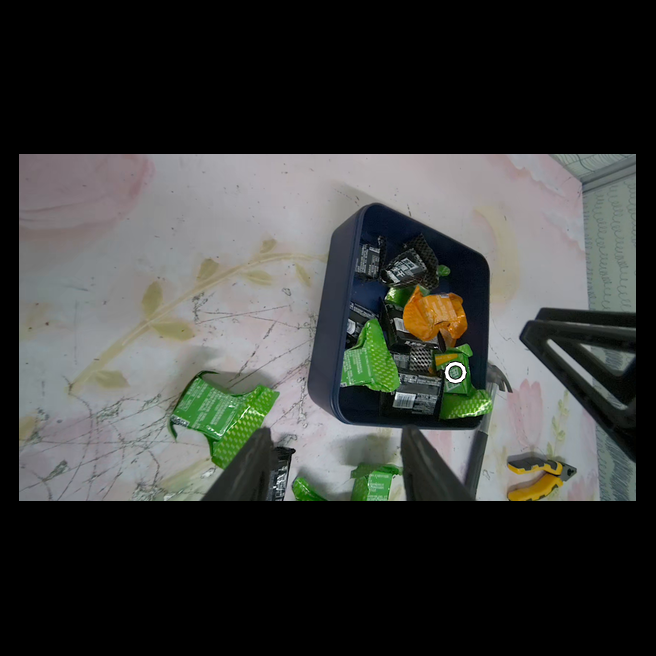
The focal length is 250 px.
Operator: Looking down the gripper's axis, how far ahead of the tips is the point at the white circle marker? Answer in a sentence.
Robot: Looking down the gripper's axis, the fingertips are behind the point at the white circle marker by 15.2 centimetres.
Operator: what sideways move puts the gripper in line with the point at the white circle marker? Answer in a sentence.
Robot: Relative to the jaws, the side-to-side position of the point at the white circle marker is 13.6 centimetres right.
